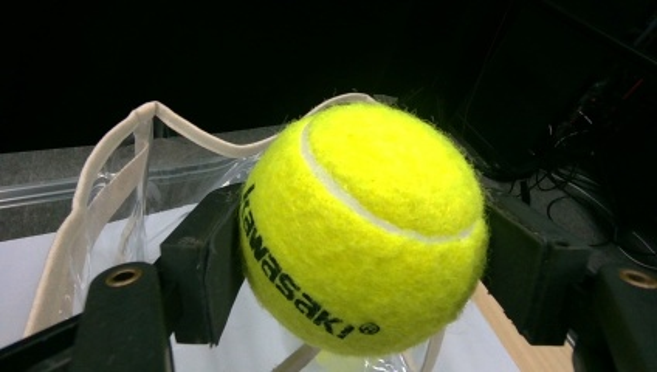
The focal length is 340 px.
Prompt: Who is nearer to the camera, the spot at pixel (598, 103) or the fuzzy yellow-green tennis ball at (363, 228)?
(1) the fuzzy yellow-green tennis ball at (363, 228)
(2) the spot at pixel (598, 103)
Response: (1) the fuzzy yellow-green tennis ball at (363, 228)

Prompt: Who is nearer to the camera, the spot at pixel (37, 245) or the spot at pixel (527, 227)?
(1) the spot at pixel (527, 227)
(2) the spot at pixel (37, 245)
Response: (1) the spot at pixel (527, 227)

Prompt: Who is nearer to the camera, the spot at pixel (208, 268) or the spot at pixel (123, 186)?
(1) the spot at pixel (208, 268)
(2) the spot at pixel (123, 186)
Response: (1) the spot at pixel (208, 268)

Prompt: Depth to the spot at pixel (598, 90), please.
(1) 206.7 cm
(2) 143.7 cm
(3) 99.9 cm
Response: (2) 143.7 cm

Prompt: Estimate the distance between the camera and the spot at pixel (558, 152).
(1) 269.1 cm
(2) 91.8 cm
(3) 157.1 cm
Response: (3) 157.1 cm

Prompt: Based on this photo, what's the distance between the spot at pixel (598, 103) and the fuzzy yellow-green tennis ball at (363, 228)?
(1) 101.0 cm
(2) 187.0 cm
Response: (2) 187.0 cm

Prompt: How far is it from the spot at pixel (123, 186) over to the spot at pixel (208, 268)?
(1) 13.0 cm
(2) 19.1 cm
(3) 28.1 cm
Response: (2) 19.1 cm

